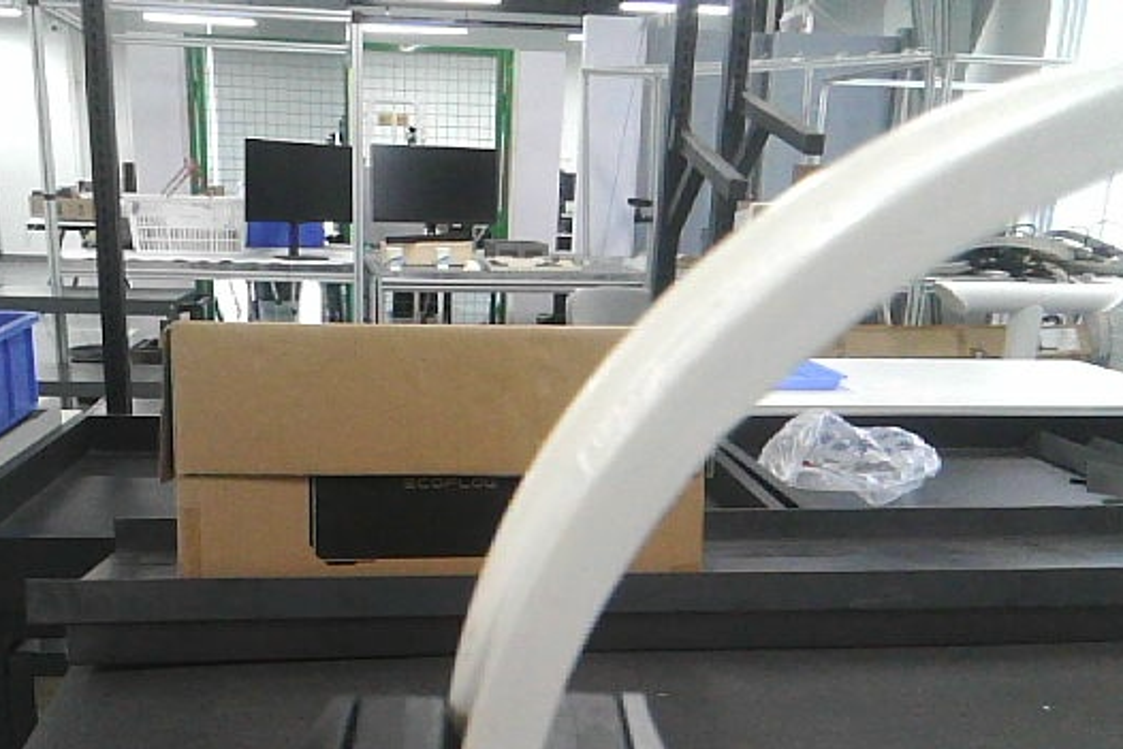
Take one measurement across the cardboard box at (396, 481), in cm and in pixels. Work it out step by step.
Actual size ≈ 20.8 cm
Edges: (396, 327), (396, 572)
Size in pixels = 572 − 327 = 245 px
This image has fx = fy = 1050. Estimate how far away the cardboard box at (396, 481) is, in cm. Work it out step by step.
Depth = focal length × actual size ÷ size in pixels = 1050 × 20.8 ÷ 245 = 89.1 cm
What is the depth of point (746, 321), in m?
0.08
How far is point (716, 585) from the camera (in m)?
0.91
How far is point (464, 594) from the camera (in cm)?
88.3
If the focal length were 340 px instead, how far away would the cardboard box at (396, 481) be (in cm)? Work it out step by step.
Depth = focal length × actual size ÷ size in pixels = 340 × 20.8 ÷ 245 = 28.9 cm
